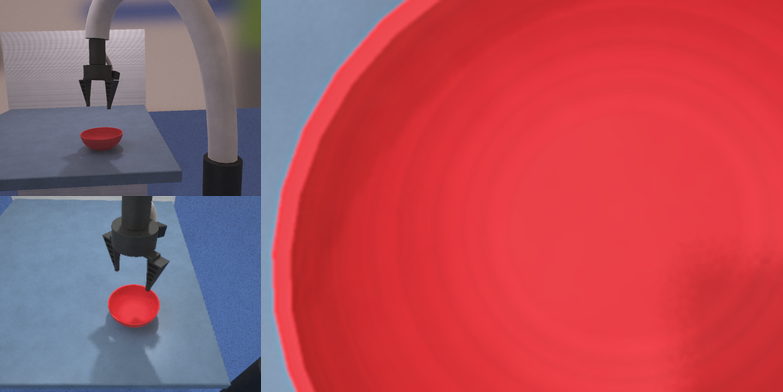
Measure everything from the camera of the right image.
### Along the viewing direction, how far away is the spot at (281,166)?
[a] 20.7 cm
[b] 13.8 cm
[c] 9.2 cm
a

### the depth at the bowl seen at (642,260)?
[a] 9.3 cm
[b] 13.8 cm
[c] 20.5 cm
c

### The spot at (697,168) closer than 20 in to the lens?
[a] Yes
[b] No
a

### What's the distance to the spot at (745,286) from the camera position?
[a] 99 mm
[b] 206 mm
b

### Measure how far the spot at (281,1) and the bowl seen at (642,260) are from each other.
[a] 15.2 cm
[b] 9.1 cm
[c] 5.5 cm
b

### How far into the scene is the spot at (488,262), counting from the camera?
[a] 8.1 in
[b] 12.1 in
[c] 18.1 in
a

